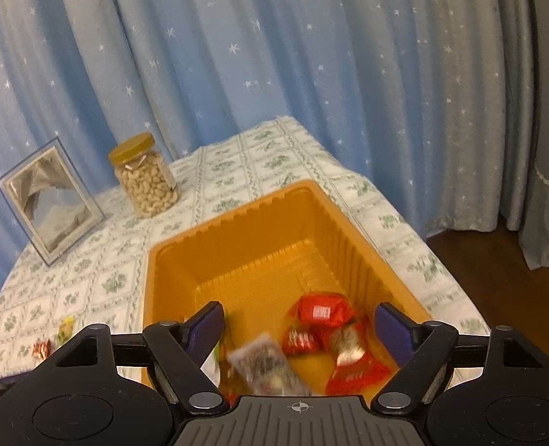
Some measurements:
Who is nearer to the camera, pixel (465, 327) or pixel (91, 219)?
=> Pixel (465, 327).
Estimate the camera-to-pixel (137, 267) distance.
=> 45.2 centimetres.
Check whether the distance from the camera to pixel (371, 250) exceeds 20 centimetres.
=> Yes.
